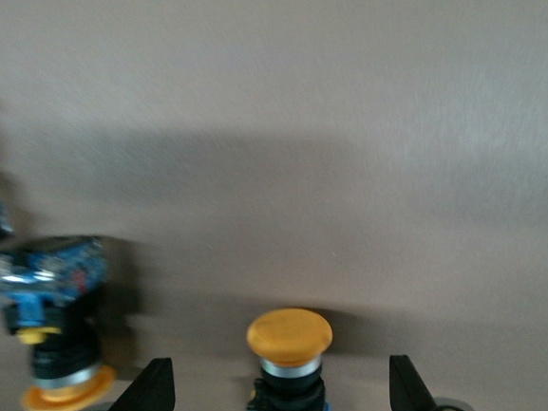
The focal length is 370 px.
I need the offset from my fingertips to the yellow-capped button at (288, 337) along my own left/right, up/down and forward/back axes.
3 mm to the right, 12 mm up, 1 mm back
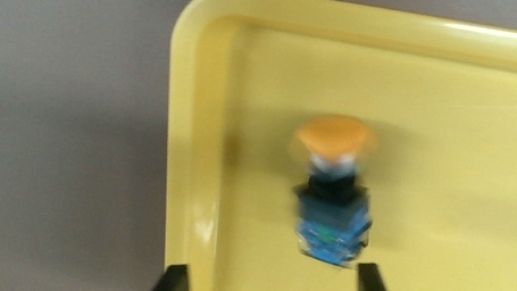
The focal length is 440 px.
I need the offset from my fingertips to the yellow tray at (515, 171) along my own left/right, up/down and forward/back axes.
131 mm to the right, 23 mm up, 83 mm forward
